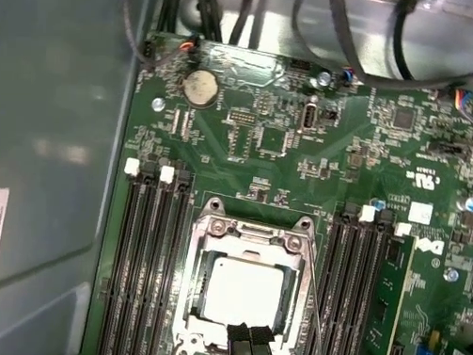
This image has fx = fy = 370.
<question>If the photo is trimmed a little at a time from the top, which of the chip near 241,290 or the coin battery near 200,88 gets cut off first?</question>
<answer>The coin battery.</answer>
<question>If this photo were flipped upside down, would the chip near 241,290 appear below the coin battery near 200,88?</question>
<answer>No.</answer>
